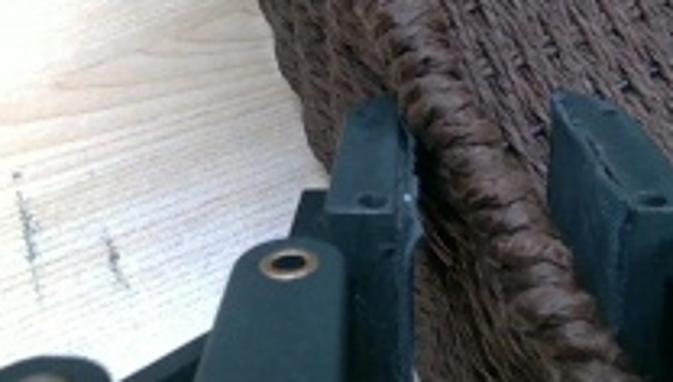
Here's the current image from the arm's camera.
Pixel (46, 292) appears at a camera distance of 20.5 cm.
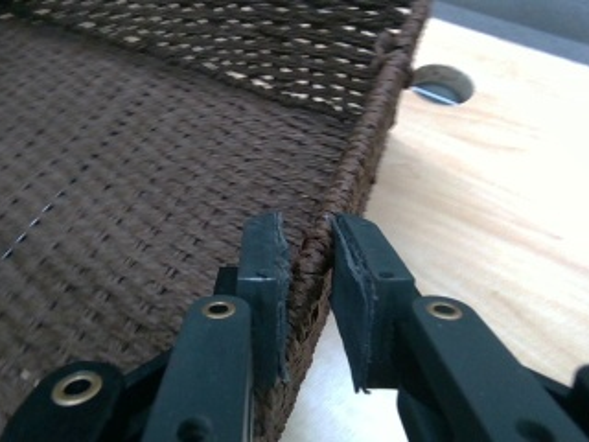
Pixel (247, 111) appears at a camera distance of 28.6 cm.
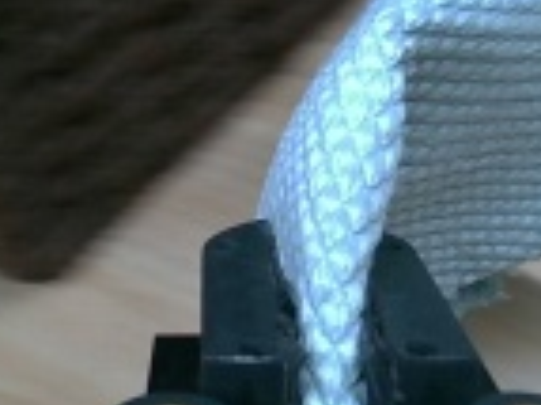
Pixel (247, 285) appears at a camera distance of 8.9 cm.
